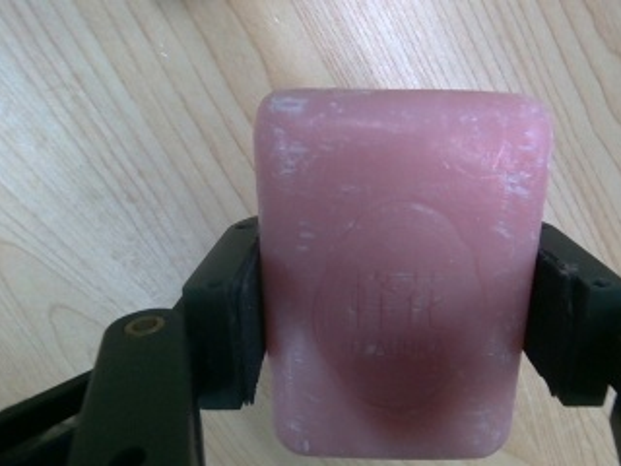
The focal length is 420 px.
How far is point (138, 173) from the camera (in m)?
0.14
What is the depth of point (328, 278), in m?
0.07
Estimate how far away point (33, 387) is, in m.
0.16
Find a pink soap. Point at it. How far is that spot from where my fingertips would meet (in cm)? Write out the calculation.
Where the fingertips would meet: at (397, 257), depth ≈ 11.2 cm
Pink soap: at (400, 270), depth ≈ 7.3 cm
Forward = object depth - fingertip depth = 7.3 - 11.2 = -3.9 cm
Right of the fingertips ≈ -0.3 cm
Down from the fingertips ≈ 0.0 cm
Distance = sqrt(forward^2 + right^2 + down^2) = sqrt((-3.9)^2 + (-0.3)^2 + 0.0^2) = 3.9 cm
